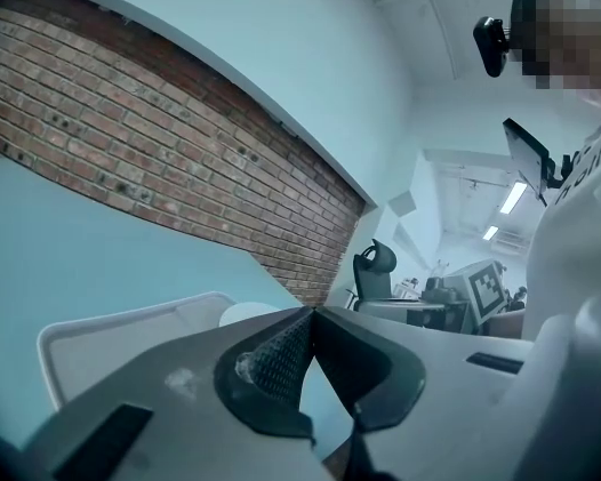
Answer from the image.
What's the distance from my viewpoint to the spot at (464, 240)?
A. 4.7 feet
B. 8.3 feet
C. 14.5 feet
C.
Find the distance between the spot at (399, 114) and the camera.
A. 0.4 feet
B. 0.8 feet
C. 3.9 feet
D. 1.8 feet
C.
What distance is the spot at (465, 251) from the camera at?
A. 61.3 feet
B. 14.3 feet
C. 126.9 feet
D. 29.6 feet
B.
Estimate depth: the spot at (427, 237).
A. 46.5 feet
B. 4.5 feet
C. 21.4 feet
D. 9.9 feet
D.
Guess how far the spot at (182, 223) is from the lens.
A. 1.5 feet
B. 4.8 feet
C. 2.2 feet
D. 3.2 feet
C.
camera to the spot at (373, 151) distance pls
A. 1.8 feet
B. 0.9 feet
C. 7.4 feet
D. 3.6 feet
D.
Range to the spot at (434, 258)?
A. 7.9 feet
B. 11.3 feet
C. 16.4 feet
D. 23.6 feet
C.
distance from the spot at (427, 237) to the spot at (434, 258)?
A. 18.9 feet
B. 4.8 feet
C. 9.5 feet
C.
